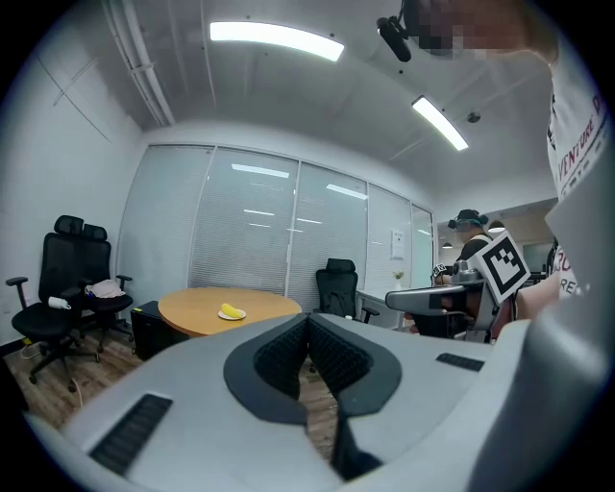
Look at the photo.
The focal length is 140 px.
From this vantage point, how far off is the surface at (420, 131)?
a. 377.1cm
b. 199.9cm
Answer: b
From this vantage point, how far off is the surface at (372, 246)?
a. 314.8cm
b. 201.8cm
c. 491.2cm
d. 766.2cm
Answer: b
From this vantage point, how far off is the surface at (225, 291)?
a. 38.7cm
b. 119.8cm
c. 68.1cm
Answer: b
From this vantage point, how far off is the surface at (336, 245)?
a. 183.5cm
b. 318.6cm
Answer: a
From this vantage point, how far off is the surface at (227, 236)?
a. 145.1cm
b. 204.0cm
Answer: a
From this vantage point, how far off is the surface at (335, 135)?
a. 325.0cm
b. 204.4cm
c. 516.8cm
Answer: b
